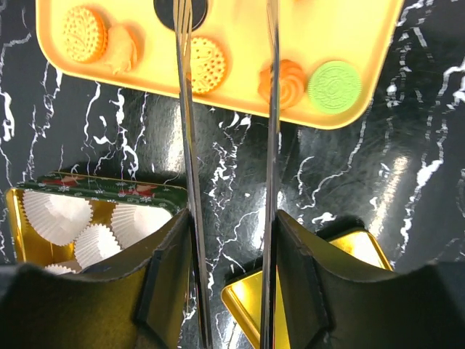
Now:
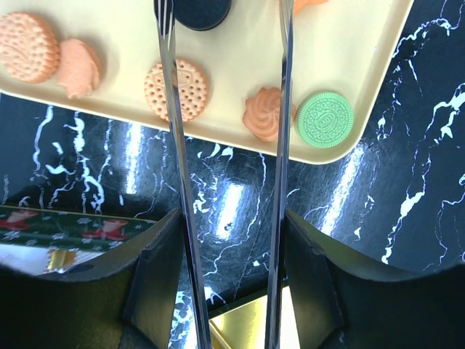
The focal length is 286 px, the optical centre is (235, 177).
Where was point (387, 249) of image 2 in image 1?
[406, 220]
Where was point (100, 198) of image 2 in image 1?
[135, 165]
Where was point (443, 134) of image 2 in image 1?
[458, 100]
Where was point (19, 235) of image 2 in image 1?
[69, 189]
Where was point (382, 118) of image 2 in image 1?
[391, 85]
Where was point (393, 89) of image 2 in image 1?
[400, 56]
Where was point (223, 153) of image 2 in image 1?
[241, 123]
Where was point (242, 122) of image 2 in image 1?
[258, 92]
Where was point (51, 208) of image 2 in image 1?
[95, 174]
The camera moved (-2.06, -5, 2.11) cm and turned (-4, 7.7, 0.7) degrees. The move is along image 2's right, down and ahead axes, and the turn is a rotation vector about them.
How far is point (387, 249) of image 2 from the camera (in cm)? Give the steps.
Match in image 1: (406, 220)
Lens distortion: small
With the camera's turn undone = (406, 220) rotated by (4, -7.7, -0.7) degrees = (357, 196)
Disparity in y = 196 - 249 = -53 px
Pixels from centre = 196 - 177 = 19 px
Depth = (focal length * move down - pixels from centre * move ahead) / disparity = (286 * (-5) - 19 * 2.11) / (-53) = (-1430 - 40.09) / (-53) = -1470.09 / (-53) = 27.7 cm
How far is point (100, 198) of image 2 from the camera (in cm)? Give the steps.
Match in image 1: (135, 165)
Lens distortion: small
With the camera's turn undone = (135, 165) rotated by (4, -7.7, -0.7) degrees = (88, 145)
Disparity in y = 145 - 198 = -53 px
Pixels from centre = 145 - 177 = -32 px
Depth = (focal length * move down - pixels from centre * move ahead) / disparity = (286 * (-5) - (-32) * 2.11) / (-53) = (-1430 - (-67.52)) / (-53) = -1362.48 / (-53) = 25.7 cm
